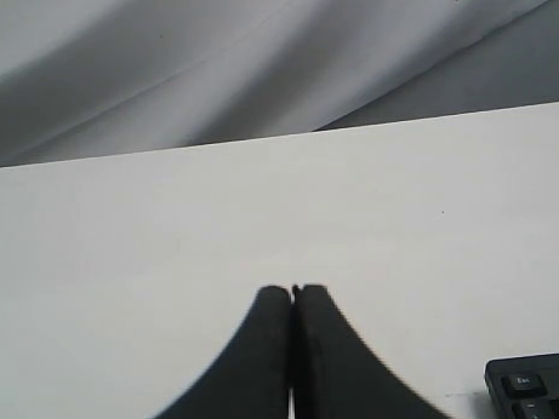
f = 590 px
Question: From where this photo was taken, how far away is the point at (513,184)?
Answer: 51.2 centimeters

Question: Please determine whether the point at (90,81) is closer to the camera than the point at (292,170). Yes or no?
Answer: no

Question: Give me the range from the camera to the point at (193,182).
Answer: 60.5 centimeters

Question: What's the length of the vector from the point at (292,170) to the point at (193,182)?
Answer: 10.2 centimeters

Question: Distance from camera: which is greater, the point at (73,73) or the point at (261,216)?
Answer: the point at (73,73)

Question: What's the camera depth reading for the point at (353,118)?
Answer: 102.8 centimeters

